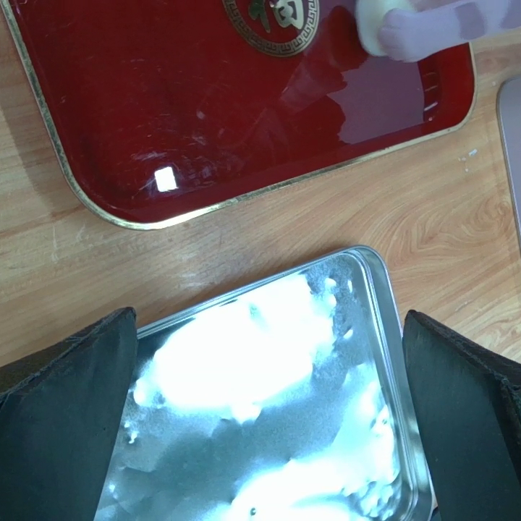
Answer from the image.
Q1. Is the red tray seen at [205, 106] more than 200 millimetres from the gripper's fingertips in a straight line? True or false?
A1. False

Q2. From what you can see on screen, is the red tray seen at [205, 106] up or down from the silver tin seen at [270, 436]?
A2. up

